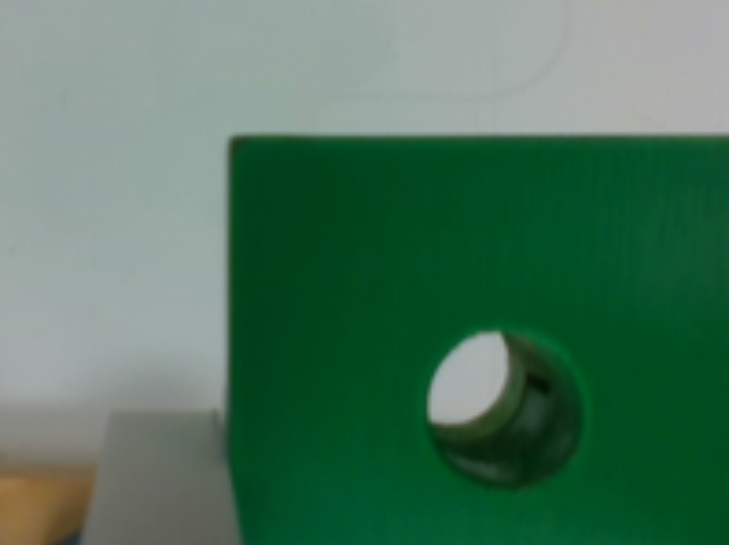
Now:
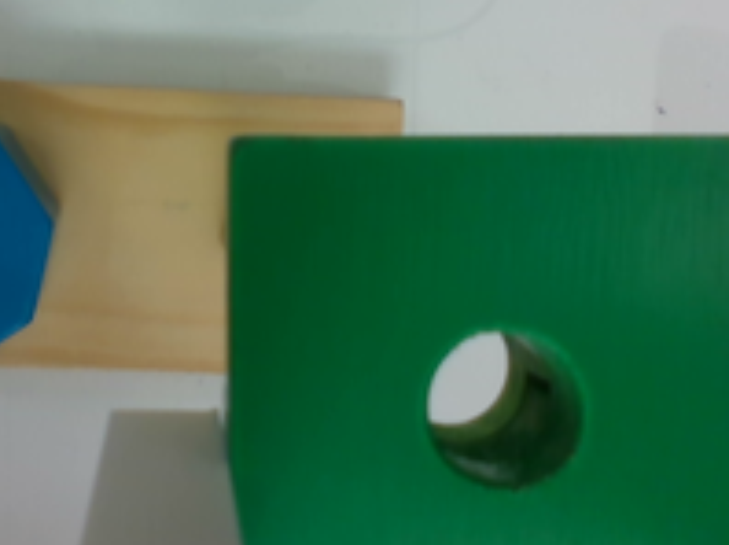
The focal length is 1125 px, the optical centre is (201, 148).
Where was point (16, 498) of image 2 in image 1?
out of view
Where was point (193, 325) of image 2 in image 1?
out of view
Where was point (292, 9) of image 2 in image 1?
hidden
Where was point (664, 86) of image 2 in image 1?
out of view
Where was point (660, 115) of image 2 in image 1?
out of view
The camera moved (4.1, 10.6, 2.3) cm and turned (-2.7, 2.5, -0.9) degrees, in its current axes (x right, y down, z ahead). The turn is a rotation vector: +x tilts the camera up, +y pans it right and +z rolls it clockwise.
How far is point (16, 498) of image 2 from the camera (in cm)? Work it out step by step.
Match in image 1: out of view, so can't triangulate
Depth ≈ 36.5 cm
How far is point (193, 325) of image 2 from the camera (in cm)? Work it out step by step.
Match in image 1: out of view, so can't triangulate
Depth ≈ 33.8 cm
